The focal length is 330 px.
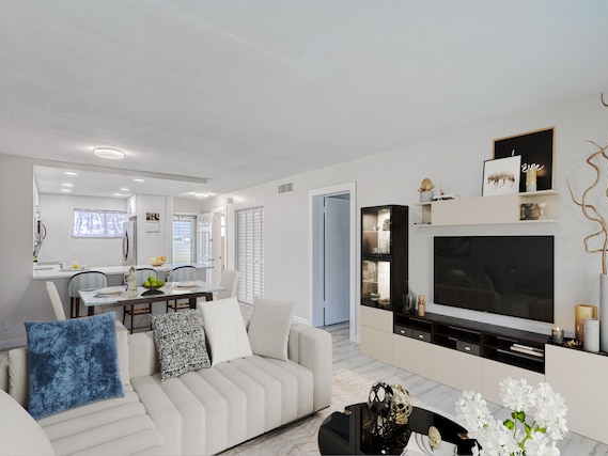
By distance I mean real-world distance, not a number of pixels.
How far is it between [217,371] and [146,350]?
539 millimetres

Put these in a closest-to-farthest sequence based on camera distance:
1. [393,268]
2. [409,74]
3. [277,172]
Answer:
[409,74], [393,268], [277,172]

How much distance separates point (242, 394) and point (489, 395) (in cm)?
226

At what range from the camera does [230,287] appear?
16.0ft

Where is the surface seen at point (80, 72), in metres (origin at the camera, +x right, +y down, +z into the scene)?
(-1.49, -1.04, 2.12)

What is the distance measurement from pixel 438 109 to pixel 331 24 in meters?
1.57

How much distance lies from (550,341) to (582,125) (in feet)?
5.83

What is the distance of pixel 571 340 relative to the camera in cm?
272

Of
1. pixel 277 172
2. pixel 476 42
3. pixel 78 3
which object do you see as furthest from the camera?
pixel 277 172

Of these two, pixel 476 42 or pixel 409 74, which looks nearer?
pixel 476 42

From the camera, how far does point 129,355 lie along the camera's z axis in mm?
2296

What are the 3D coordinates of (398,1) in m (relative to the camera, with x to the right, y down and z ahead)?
(0.44, -1.06, 1.56)

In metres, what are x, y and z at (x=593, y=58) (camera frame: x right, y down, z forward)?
(1.80, -1.06, 2.14)

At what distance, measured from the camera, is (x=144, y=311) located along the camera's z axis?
4820mm

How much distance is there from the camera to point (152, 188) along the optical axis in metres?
6.44

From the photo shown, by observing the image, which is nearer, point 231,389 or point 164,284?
point 231,389

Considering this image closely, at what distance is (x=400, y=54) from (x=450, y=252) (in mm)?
2274

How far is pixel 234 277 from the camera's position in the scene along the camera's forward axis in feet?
16.2

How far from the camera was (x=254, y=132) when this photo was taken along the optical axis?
135 inches

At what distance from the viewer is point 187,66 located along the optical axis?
209 cm

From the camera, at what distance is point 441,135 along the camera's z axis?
12.0 feet

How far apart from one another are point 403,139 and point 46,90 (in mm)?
3350

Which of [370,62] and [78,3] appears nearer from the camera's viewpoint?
[78,3]
